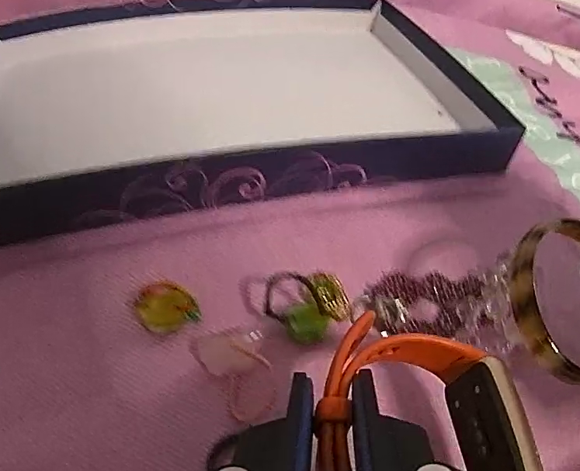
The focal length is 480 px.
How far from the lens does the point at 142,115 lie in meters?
0.245

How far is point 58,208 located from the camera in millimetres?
175

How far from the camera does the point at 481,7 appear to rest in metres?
0.446

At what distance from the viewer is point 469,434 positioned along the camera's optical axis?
12.2 centimetres

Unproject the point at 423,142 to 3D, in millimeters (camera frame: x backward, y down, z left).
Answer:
(-215, -44, -62)

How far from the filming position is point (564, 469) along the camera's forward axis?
0.136 metres

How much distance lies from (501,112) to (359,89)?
0.297 ft

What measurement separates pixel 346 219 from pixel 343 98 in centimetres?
10.4

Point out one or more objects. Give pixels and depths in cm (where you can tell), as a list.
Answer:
- orange watch (424, 351): 13.4 cm
- purple beaded bracelet (431, 292)
- pink ring (230, 358)
- bangle (579, 374)
- open dark blue box (207, 192): 19.7 cm

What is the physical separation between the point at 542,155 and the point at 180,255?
232mm

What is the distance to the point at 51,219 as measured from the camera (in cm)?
17.7

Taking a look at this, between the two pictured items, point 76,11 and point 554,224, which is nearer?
point 554,224

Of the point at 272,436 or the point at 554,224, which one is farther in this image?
the point at 554,224

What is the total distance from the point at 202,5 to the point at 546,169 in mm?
257

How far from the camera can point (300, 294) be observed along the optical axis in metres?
0.180

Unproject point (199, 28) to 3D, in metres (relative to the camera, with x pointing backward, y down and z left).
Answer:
(-0.312, -0.146, 0.065)

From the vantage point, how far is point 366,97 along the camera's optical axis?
287mm

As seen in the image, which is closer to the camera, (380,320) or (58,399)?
(58,399)
